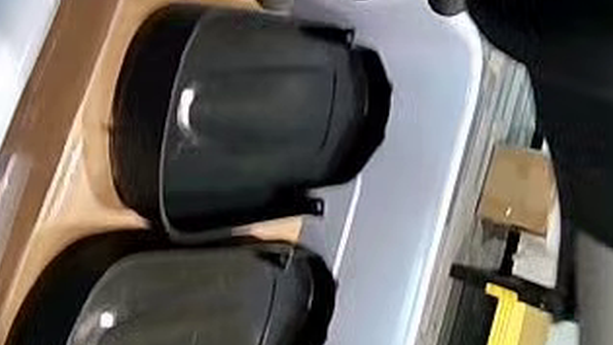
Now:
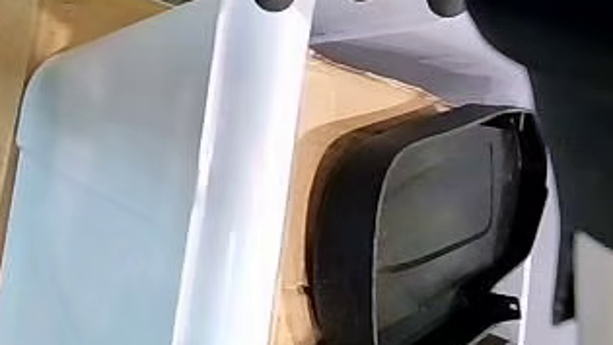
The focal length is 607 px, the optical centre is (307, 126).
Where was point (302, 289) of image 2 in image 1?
[107, 127]
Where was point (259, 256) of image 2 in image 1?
[31, 1]
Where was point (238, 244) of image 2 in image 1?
out of view
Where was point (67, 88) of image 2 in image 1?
out of view
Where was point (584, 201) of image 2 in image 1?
on the gripper
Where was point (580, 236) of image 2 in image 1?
on the gripper
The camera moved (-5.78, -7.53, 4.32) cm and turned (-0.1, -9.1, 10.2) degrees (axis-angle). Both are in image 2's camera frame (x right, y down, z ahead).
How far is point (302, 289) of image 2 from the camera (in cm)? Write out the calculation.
In image 1: (107, 127)
Lens distortion: small
Corrected for the turn = (107, 127) rotated by (0.1, 9.1, -10.2) degrees = (212, 152)
Shift in y = 152 - 289 = -137 px
Pixels from centre = 152 - 126 = 26 px
Depth = (focal length * move down - pixels from centre * move ahead) / shift = (607 * (-7.53) - 26 * 4.32) / (-137) = (-4570.71 - 112.32) / (-137) = -4683.03 / (-137) = 34.2 cm
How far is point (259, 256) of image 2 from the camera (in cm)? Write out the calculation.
In image 1: (31, 1)
Lens distortion: small
Corrected for the turn = (31, 1) rotated by (0.1, 9.1, -10.2) degrees = (123, 47)
Shift in y = 47 - 256 = -209 px
Pixels from centre = 47 - 126 = -79 px
Depth = (focal length * move down - pixels from centre * move ahead) / shift = (607 * (-7.53) - (-79) * 4.32) / (-209) = (-4570.71 - (-341.28)) / (-209) = -4229.43 / (-209) = 20.2 cm
